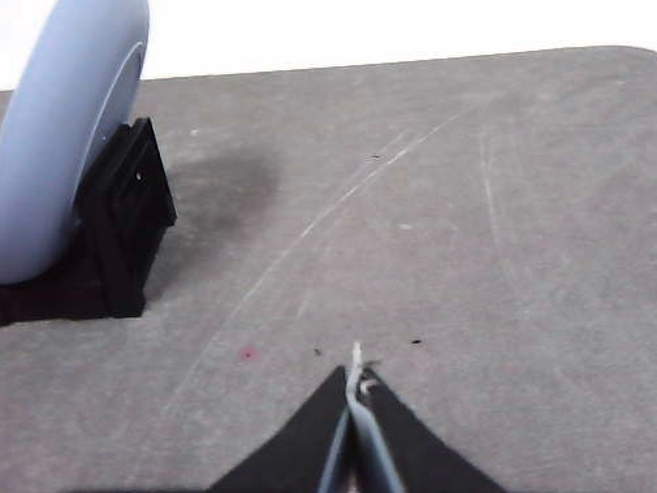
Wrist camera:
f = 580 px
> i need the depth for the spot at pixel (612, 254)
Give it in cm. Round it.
Approximately 36 centimeters.
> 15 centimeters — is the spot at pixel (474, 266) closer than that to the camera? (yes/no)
No.
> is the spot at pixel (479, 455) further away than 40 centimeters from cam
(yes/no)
No.
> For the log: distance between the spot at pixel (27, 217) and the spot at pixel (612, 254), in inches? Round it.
Approximately 13 inches.
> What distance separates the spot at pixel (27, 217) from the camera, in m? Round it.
Approximately 0.29 meters.
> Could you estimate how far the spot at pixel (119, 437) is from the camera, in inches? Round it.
Approximately 11 inches.
